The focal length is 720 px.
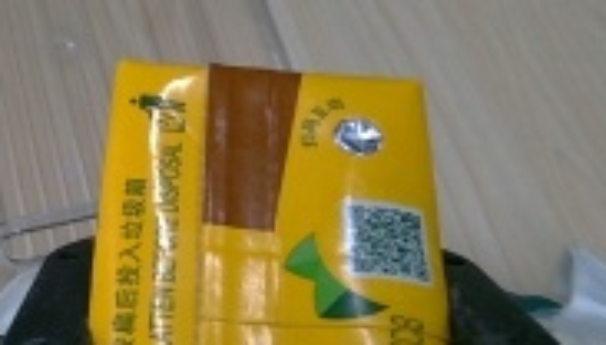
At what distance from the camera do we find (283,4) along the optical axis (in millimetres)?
399

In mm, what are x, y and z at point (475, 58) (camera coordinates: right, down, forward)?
(88, -59, 406)

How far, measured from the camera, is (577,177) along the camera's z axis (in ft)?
1.258

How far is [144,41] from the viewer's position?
0.371 metres

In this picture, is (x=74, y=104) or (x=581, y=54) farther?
(x=581, y=54)

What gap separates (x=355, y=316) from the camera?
0.079 metres

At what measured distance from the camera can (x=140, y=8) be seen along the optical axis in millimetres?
381

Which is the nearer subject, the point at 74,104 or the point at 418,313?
the point at 418,313

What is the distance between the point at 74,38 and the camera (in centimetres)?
36.5

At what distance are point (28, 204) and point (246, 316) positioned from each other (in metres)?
0.270

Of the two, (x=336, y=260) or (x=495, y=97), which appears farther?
(x=495, y=97)

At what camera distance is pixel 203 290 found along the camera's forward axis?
0.077 m

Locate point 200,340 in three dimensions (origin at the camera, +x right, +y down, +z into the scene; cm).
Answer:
(-1.1, 1.8, 7.5)

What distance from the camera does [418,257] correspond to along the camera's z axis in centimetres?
8.4

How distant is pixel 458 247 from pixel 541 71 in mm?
117

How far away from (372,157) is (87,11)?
32.0 centimetres

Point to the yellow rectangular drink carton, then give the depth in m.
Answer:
(276,340), 0.076 m

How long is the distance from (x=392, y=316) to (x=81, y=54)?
0.316 m
